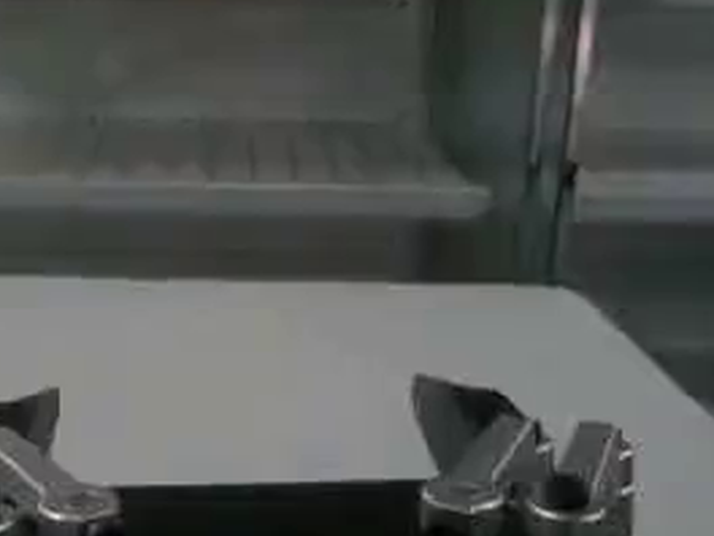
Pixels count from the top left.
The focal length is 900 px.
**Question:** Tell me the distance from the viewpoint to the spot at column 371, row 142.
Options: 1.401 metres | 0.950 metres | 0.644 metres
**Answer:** 1.401 metres

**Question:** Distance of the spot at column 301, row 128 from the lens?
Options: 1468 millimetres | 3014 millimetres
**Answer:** 1468 millimetres

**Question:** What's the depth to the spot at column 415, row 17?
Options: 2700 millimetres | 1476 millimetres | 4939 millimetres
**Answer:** 1476 millimetres

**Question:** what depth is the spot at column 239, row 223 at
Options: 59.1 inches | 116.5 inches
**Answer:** 59.1 inches

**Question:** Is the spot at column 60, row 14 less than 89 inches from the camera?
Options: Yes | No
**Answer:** Yes

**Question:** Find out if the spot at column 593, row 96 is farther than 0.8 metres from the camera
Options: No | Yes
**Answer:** Yes

